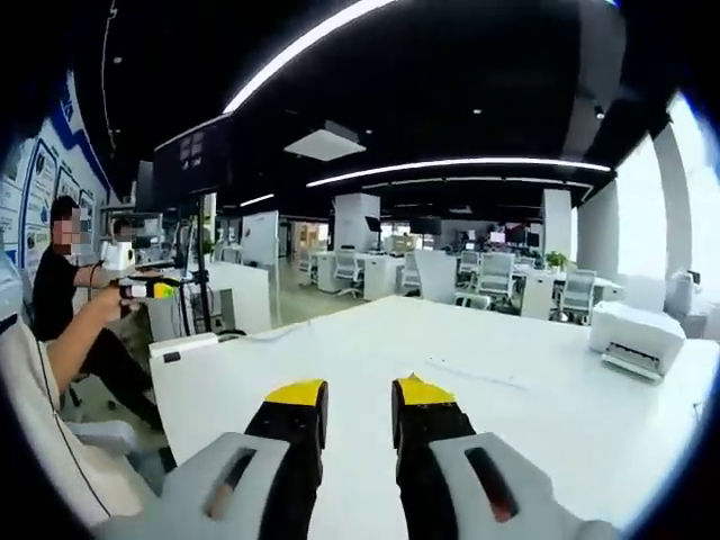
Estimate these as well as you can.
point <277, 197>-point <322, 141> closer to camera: Point <322, 141>.
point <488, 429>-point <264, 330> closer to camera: Point <488, 429>.
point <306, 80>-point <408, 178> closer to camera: Point <306, 80>.
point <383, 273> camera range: 3.80 m.
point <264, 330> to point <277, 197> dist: 3.72 m.
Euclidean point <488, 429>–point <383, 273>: 3.51 m.
